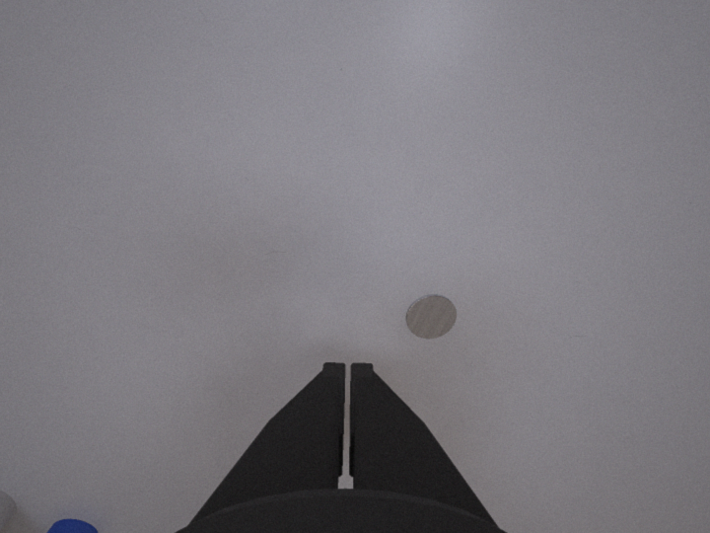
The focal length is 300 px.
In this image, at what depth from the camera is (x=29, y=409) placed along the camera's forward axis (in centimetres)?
16.0

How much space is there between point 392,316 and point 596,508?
0.725ft

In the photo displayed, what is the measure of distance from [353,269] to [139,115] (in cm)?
9.8

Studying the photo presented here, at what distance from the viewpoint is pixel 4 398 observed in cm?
15.6

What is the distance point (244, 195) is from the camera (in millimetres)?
120

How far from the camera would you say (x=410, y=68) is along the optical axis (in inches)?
4.15

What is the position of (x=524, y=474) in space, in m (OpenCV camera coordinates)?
(0.109, 0.134, 0.195)

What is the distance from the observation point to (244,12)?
98 millimetres

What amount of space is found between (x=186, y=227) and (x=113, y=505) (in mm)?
201

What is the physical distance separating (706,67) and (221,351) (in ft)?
0.74

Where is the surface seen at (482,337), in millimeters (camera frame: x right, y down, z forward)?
(64, 35, 151)

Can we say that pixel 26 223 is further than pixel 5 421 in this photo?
No

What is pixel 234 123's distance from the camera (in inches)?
4.34

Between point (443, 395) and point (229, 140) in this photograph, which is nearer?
point (229, 140)

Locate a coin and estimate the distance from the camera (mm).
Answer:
(431, 316), 143 mm

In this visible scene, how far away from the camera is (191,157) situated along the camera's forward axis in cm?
11.4

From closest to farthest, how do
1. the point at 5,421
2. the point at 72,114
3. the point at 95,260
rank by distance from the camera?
the point at 72,114 < the point at 95,260 < the point at 5,421

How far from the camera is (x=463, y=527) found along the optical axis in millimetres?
40
